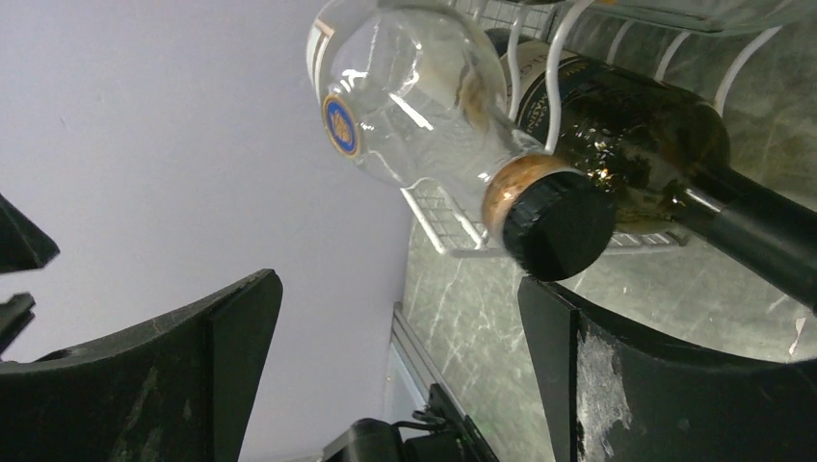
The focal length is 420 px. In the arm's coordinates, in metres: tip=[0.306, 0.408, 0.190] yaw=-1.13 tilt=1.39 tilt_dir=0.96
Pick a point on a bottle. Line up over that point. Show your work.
Bottle: pixel (642, 132)
Spot straight below the gripper: (738, 284)
Offset right in the image: about 0.009 m (as if seen from straight overhead; perspective puts the point's pixel left of the landing spot)
Offset up in the image: about 0.068 m
Image right, in the arm's axes = (cos(yaw), sin(yaw)) = (cos(-1.13), sin(-1.13)) = (0.427, -0.904)
Image up, in the arm's axes = (-sin(yaw), cos(yaw)) = (0.904, 0.427)
Move = offset right * image right + offset up * image up = 0.009 * (0.427, -0.904) + 0.068 * (0.904, 0.427) = (0.065, 0.021) m
Target = tip + move = (0.306, 0.408) + (0.065, 0.021) = (0.371, 0.429) m
Length of the move = sqrt(0.065^2 + 0.021^2) = 0.068 m
Lined up before moving (within 0.02 m)? 0.068 >= 0.02, so no
